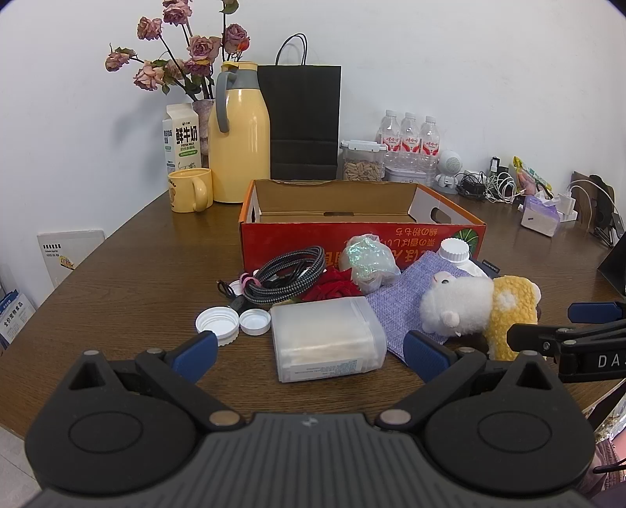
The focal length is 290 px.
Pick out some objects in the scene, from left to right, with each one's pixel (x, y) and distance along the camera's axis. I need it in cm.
- milk carton: [180, 123], 58.1 cm
- yellow mug: [190, 190], 53.1 cm
- white plastic cap: [224, 322], 25.4 cm
- yellow thermos jug: [239, 126], 53.2 cm
- white plastic cap: [254, 322], 26.7 cm
- red cardboard box: [276, 218], 52.4 cm
- black paper bag: [302, 101], 64.3 cm
- coiled black cable: [310, 262], 30.2 cm
- clear plastic container: [344, 336], 21.3 cm
- clear plastic container: [363, 160], 69.7 cm
- crumpled clear plastic bag: [373, 265], 29.5 cm
- plastic water bottle: [389, 133], 76.0 cm
- purple cloth: [396, 305], 29.3 cm
- plastic water bottle: [410, 144], 75.4 cm
- plastic water bottle: [429, 136], 75.6 cm
- plush sheep toy: [452, 306], 22.9 cm
- white plastic cap: [456, 251], 31.9 cm

